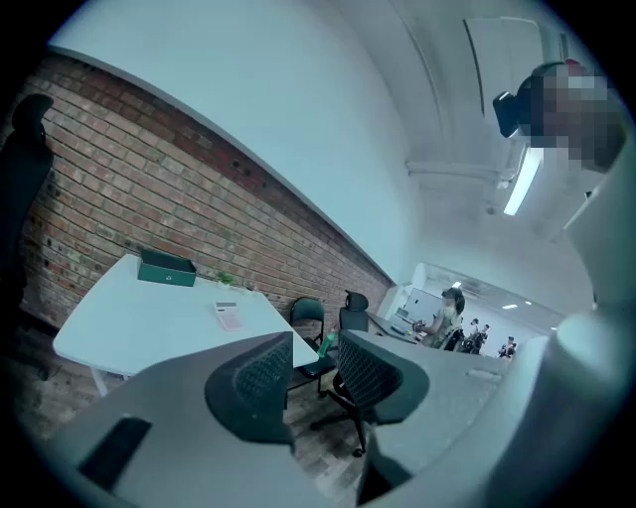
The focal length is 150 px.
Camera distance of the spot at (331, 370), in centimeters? Roughly 107.8 centimeters.
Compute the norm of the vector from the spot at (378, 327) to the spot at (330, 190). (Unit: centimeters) 179.1 centimeters
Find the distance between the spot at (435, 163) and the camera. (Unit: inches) Around 56.1 inches.
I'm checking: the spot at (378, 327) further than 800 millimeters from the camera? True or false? true
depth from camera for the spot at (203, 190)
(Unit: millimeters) The depth is 628 millimeters.
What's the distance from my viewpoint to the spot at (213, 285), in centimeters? It's roughly 73.9 centimeters from the lens.
